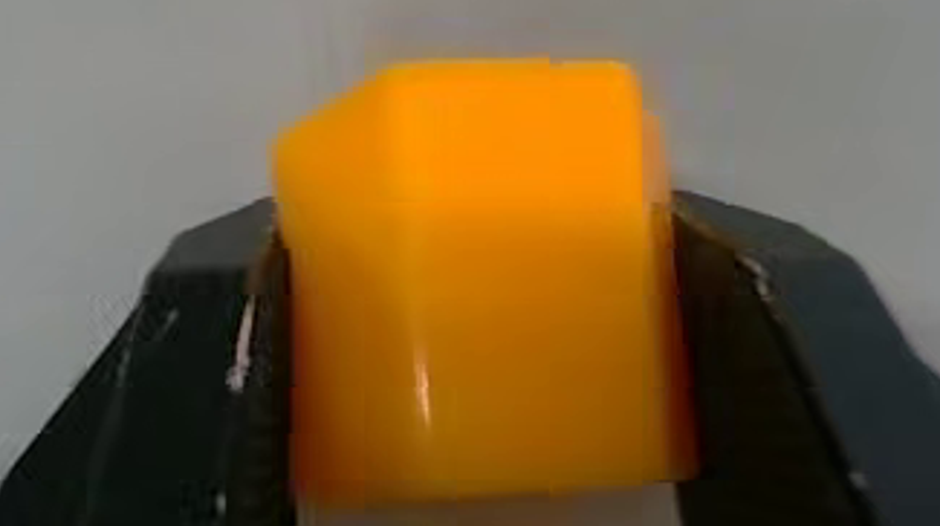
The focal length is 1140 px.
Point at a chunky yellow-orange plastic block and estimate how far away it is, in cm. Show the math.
Location: (475, 221)
Endpoints: (469, 63), (496, 493)
Size in pixels = √((496 − 469)² + (493 − 63)²) = 431 px
Real size ≈ 2.9 cm
Depth = focal length × real size / size in pixels = 1140 × 2.9 / 431 = 7.7 cm
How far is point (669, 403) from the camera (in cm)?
7.8
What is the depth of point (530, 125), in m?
0.080
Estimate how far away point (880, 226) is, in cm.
10.6
